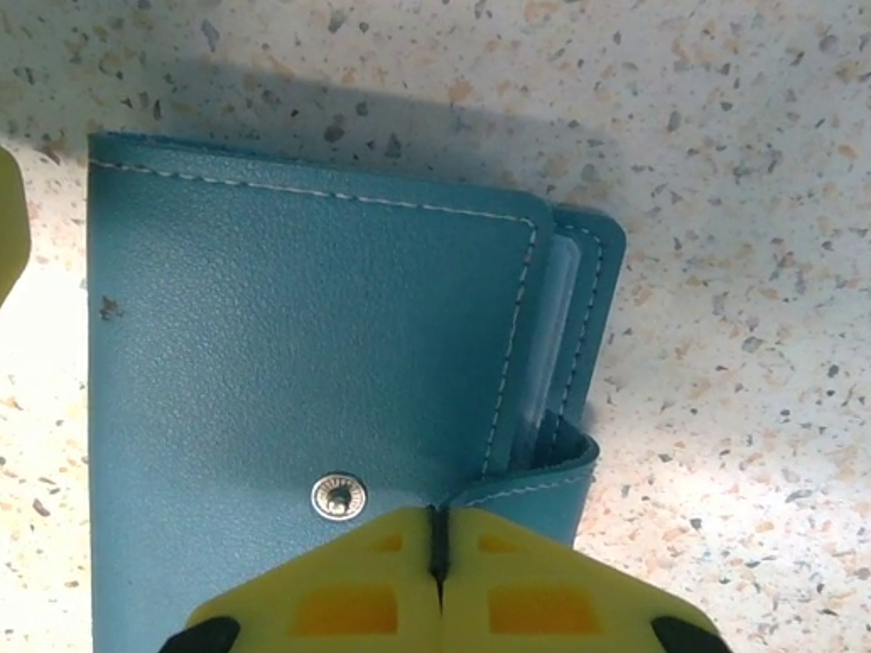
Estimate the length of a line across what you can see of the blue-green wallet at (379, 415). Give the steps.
True span ≈ 8.1 cm
Edges: (90, 415), (581, 415)
Span in pixels = 581 - 90 = 491 px
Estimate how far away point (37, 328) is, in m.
0.115
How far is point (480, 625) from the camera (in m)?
0.063
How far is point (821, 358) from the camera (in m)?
0.124
